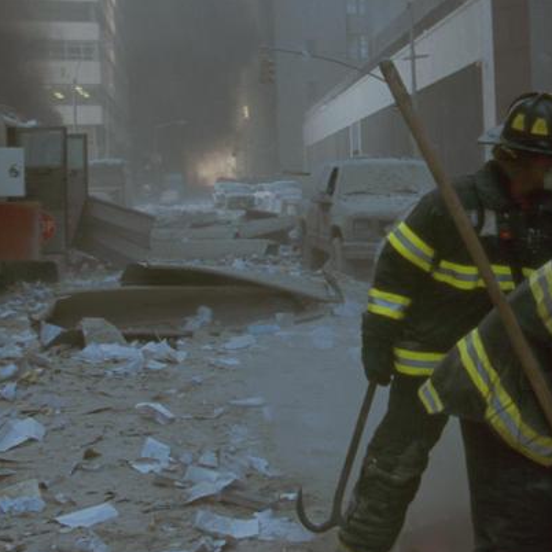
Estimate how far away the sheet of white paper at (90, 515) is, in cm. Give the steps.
Edges: (60, 525), (117, 509)
Physical span: about 25.4 cm
Apparent span = sqrt((117 - 60)^2 + (525 - 509)^2) = 59 px
Focal length: about 1030 px
Distance from the camera = focal length * physical span / apparent span = 1030 * 25.4 / 59 = 443.4 cm
